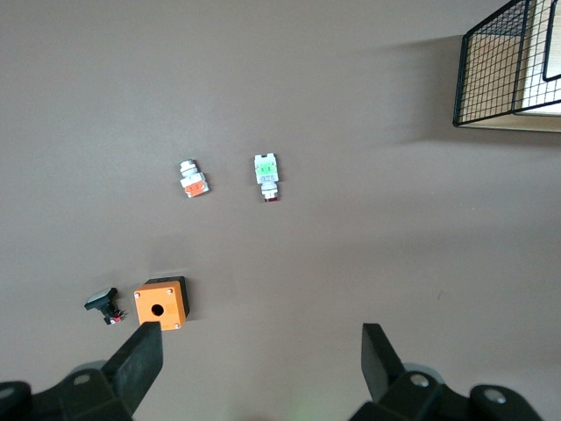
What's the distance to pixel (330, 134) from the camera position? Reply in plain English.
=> Approximately 61.3 cm.
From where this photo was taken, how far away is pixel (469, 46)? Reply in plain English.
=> Around 57.9 cm.
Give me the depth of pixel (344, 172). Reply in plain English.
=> Approximately 62.2 cm.
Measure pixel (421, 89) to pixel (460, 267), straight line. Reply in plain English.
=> I get 34.2 cm.
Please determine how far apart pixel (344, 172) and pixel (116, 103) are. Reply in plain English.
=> Roughly 42.6 cm.
